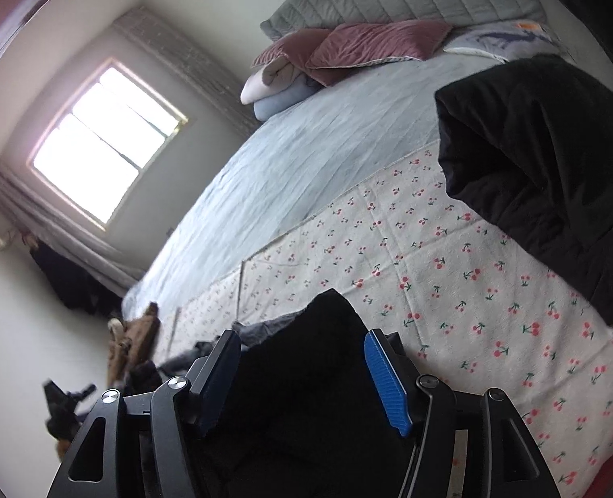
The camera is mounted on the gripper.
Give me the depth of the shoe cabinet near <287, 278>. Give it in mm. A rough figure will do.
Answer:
I can't see the shoe cabinet here.
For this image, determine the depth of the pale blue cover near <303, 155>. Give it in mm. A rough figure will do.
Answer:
683mm, roughly.
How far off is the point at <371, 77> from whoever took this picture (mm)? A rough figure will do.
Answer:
Looks like 802mm.
